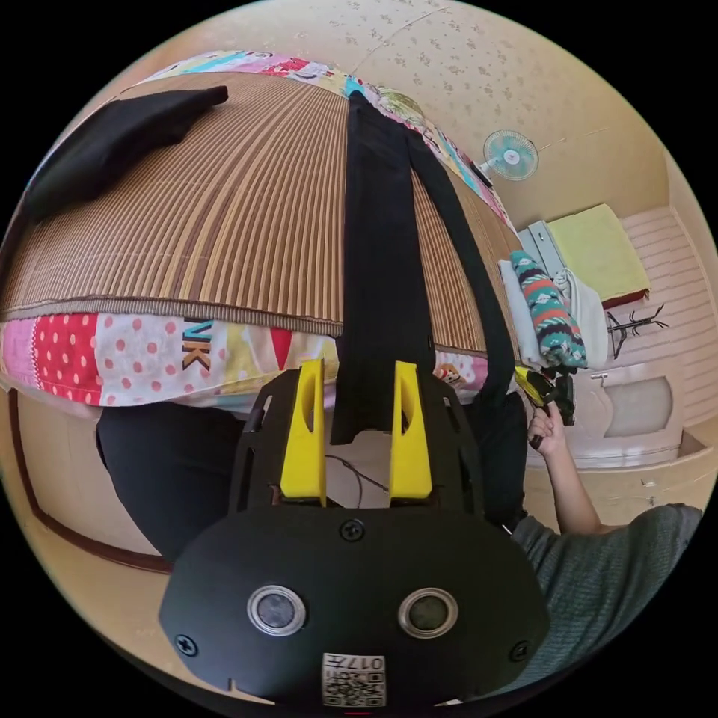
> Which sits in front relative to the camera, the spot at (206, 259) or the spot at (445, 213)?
The spot at (206, 259).
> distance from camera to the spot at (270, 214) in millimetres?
Approx. 196mm.
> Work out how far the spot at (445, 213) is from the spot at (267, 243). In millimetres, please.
Approx. 495mm.
